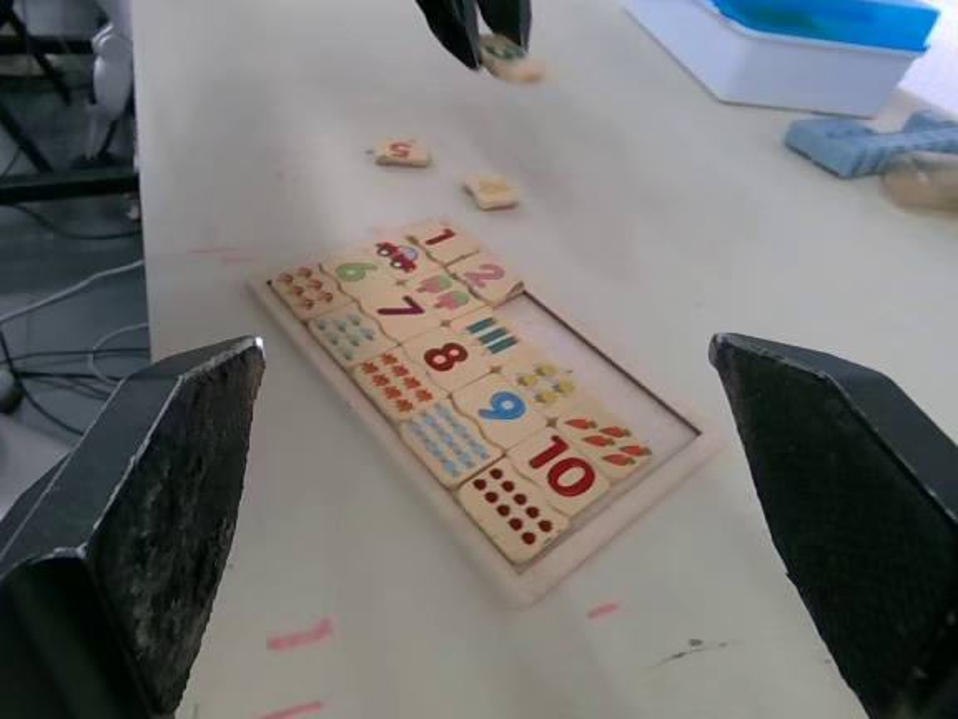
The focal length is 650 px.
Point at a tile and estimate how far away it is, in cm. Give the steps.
Location: (504, 503)
Edges: (475, 476), (544, 546)
Size in pixels = sqrt((544 - 475)^2 + (546 - 476)^2) = 98 px
Actual size ≈ 3.6 cm
Distance from the camera = focal length * actual size / size in pixels = 650 * 3.6 / 98 = 23.9 cm
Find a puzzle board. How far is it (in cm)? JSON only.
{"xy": [534, 440], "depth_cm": 26.6}
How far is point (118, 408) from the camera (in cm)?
7.0
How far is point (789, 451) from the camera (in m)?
0.081
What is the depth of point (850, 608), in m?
0.070
